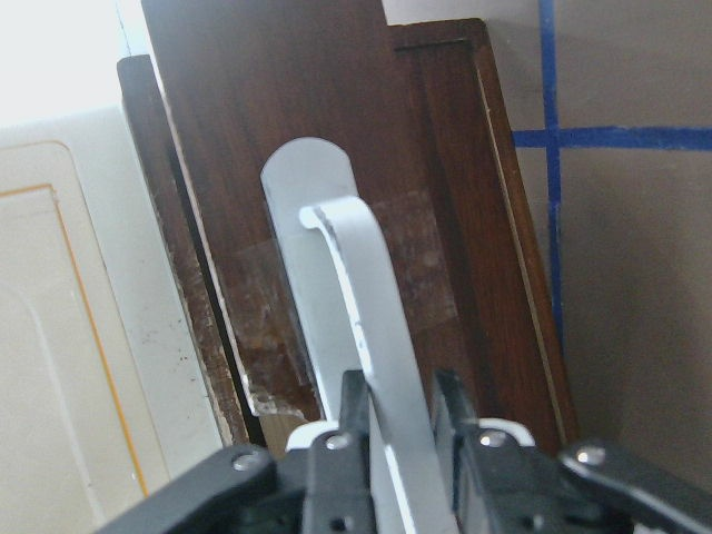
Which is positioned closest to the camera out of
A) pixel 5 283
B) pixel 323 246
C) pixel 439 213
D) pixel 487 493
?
pixel 487 493

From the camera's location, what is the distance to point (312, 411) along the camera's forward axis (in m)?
0.168

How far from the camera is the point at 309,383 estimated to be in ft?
0.549

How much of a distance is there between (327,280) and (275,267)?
17 mm

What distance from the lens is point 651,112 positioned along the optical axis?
23.1cm

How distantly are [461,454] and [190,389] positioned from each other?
17.2cm

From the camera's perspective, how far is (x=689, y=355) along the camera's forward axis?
24.7cm

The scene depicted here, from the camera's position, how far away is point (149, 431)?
0.245 m

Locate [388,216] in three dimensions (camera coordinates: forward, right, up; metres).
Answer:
(0.173, 0.008, 0.016)

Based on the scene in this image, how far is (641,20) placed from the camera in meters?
0.223

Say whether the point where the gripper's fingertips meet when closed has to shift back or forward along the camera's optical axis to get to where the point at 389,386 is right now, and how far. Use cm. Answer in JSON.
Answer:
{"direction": "back", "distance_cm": 2.2}

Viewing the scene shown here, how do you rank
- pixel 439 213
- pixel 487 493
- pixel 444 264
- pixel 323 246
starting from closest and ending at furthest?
pixel 487 493 → pixel 323 246 → pixel 444 264 → pixel 439 213

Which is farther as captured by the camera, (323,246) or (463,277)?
(463,277)

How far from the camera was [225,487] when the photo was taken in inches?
3.73

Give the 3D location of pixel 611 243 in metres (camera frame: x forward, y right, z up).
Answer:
(0.271, 0.128, 0.011)

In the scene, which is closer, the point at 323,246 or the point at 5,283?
the point at 323,246

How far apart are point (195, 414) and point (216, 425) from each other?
0.46 inches

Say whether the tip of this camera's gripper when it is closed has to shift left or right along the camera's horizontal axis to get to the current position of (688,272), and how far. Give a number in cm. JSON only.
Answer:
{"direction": "right", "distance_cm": 13.5}

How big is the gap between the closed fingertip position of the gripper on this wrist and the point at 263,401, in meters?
0.044

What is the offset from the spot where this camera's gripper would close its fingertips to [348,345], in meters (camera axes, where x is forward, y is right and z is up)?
(0.000, -0.017, 0.014)

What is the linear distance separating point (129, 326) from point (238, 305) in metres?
0.110

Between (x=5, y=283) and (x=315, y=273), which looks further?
(x=5, y=283)

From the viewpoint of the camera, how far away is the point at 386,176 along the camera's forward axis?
173 millimetres

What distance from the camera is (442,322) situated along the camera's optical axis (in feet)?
0.601

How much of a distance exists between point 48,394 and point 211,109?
0.528 ft

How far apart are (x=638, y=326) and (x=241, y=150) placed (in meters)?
0.223

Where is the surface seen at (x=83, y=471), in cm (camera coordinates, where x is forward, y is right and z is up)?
(23.6, -12.8, -9.4)
